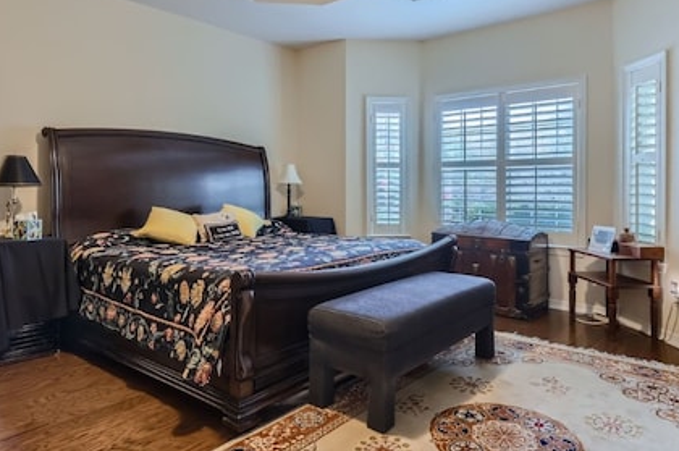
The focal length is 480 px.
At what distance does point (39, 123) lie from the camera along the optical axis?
404cm

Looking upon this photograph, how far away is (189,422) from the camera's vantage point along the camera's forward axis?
2.66m

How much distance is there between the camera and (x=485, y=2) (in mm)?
4249

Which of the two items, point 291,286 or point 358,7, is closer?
point 291,286

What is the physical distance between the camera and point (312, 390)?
271 cm

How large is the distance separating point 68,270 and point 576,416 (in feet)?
11.1

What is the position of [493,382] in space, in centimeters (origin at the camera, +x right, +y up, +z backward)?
(94, -94, -301)

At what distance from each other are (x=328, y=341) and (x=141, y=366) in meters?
1.28

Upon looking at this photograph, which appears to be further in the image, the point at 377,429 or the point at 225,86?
the point at 225,86

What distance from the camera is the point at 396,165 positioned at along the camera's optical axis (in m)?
5.70

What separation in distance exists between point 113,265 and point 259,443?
65.4 inches

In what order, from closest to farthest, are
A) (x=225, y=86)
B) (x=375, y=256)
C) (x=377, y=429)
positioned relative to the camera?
(x=377, y=429), (x=375, y=256), (x=225, y=86)

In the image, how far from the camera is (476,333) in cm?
333

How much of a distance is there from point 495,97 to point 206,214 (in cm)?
325

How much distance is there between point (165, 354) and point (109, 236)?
1.58 meters

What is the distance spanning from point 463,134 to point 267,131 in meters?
2.33

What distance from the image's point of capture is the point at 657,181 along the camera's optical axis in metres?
3.78

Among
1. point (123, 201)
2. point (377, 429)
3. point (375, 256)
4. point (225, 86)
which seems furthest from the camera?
point (225, 86)

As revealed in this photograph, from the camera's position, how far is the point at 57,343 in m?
3.78

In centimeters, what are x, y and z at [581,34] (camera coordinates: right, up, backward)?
(231, 183, -438)

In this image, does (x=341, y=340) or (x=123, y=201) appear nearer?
(x=341, y=340)

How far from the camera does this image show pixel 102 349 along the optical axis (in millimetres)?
3476

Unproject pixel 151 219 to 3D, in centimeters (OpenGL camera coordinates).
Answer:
(-157, 7, -414)
